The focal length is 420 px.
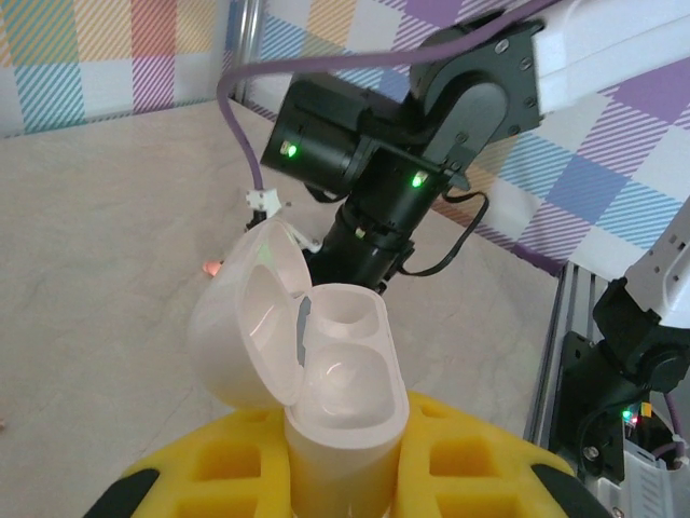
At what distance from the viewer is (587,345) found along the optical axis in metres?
0.544

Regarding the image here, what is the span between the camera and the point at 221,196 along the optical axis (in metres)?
0.582

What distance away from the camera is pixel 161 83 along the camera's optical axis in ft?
2.419

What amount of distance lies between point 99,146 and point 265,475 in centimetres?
65.1

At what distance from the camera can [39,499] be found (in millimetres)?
265

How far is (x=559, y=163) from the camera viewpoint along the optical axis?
2.234 feet

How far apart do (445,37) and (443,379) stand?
32.2 cm

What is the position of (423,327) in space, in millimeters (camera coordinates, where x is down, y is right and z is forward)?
(78, 98, 494)

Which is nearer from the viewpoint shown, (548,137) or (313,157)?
(313,157)

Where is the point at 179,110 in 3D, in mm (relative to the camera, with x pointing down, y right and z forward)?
(-266, -284, 749)

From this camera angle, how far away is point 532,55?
0.228 metres

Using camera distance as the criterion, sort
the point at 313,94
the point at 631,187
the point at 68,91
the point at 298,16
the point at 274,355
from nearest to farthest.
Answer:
the point at 274,355
the point at 313,94
the point at 68,91
the point at 631,187
the point at 298,16

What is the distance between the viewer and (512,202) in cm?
74.2

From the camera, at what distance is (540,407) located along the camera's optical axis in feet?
1.475

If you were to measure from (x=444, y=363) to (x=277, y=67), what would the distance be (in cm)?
34.0

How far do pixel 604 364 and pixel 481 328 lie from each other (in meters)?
0.134

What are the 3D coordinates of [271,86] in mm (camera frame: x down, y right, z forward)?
(-363, -142, 884)

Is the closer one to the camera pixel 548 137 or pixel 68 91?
pixel 68 91

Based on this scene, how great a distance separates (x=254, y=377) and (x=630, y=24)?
0.272m

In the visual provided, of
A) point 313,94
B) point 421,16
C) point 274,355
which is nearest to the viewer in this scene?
point 274,355

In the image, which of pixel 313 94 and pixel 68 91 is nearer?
pixel 313 94

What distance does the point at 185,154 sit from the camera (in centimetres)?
63.9

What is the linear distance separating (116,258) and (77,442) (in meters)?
0.200
